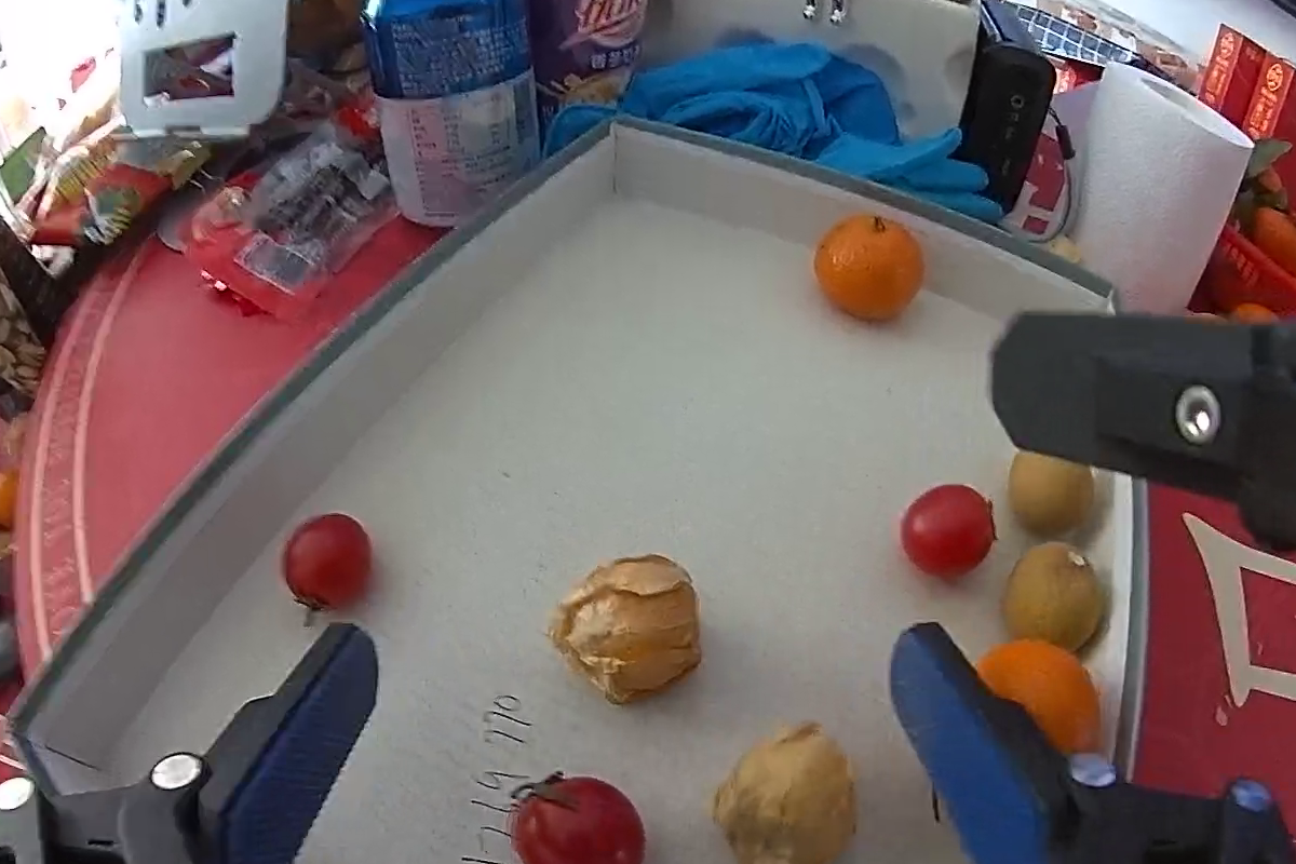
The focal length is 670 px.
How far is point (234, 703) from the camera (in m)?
0.128
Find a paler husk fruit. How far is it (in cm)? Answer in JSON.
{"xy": [784, 801], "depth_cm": 9.9}
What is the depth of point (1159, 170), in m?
0.184
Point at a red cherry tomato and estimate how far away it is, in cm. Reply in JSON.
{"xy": [579, 834], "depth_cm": 9.8}
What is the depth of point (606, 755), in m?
0.126
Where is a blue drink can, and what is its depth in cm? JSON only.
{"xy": [449, 78], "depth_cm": 19.8}
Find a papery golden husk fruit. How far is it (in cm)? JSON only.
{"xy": [628, 629], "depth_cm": 12.0}
